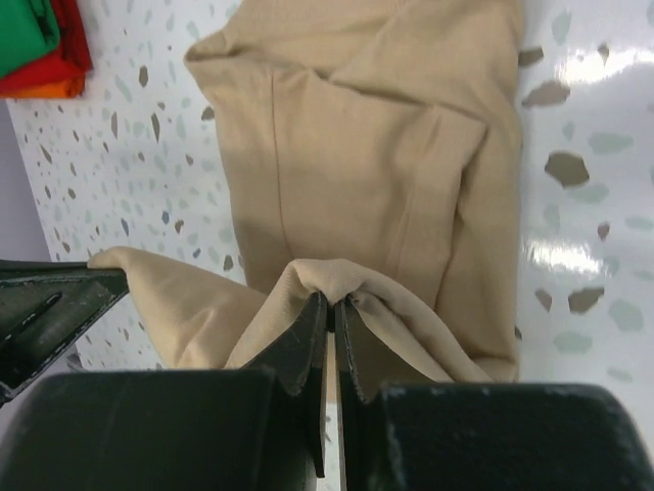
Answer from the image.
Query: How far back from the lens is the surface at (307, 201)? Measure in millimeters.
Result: 283mm.
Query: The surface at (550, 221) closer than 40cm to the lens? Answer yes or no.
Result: Yes.
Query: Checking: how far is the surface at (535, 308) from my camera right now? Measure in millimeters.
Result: 231mm.
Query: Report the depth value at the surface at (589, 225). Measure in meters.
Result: 0.203m.
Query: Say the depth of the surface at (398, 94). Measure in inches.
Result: 8.8in.
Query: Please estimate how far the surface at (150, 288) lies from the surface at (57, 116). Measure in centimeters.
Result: 40.5cm.
